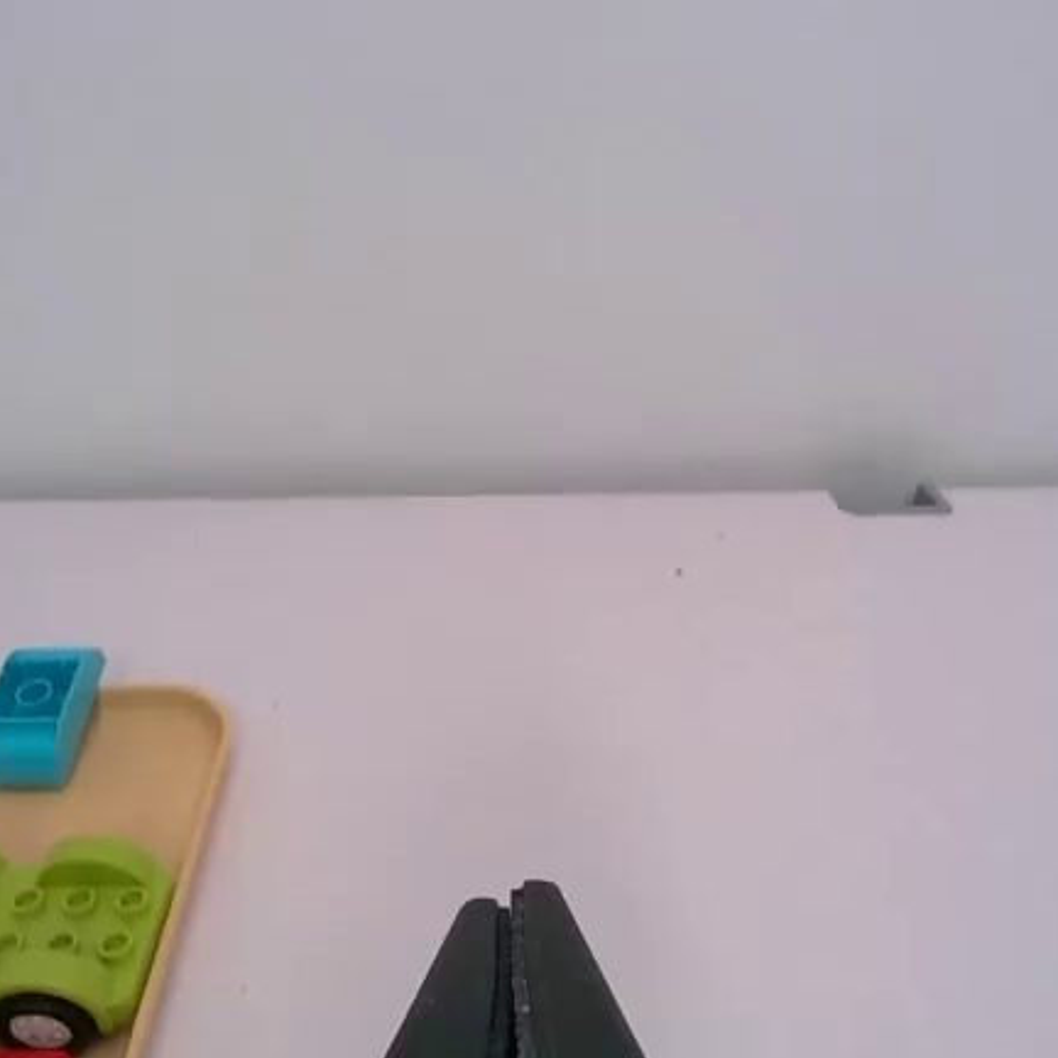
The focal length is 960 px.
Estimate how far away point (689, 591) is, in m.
0.48
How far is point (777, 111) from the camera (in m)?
0.48
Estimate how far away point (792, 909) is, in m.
0.32
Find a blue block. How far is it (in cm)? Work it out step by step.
Pixel: (47, 686)
Edges: (11, 787), (57, 650)
Size in the image = sqrt((57 - 11)^2 + (787 - 650)^2) = 145 px
Real size ≈ 5.5 cm
Distance = focal length * real size / size in the image = 960 * 5.5 / 145 = 36.4 cm
